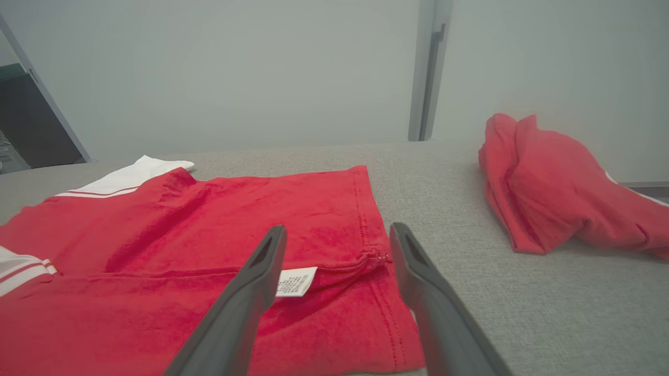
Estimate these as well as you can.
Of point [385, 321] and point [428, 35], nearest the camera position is point [385, 321].
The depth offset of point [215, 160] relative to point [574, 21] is -5.1 in.
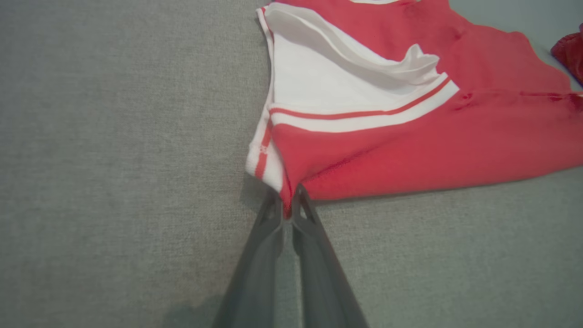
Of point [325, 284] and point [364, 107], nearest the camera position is point [325, 284].
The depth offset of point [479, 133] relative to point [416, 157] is 1.0 in.
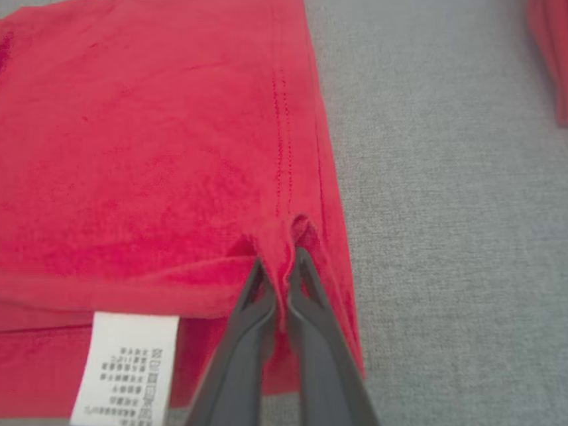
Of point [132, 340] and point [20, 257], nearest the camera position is point [132, 340].
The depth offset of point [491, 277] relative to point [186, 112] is -1.6 in.
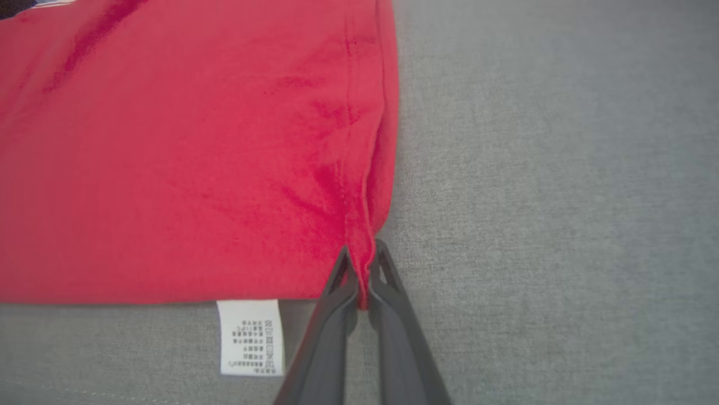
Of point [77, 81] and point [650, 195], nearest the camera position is point [650, 195].
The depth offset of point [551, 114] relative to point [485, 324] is 0.9 in.
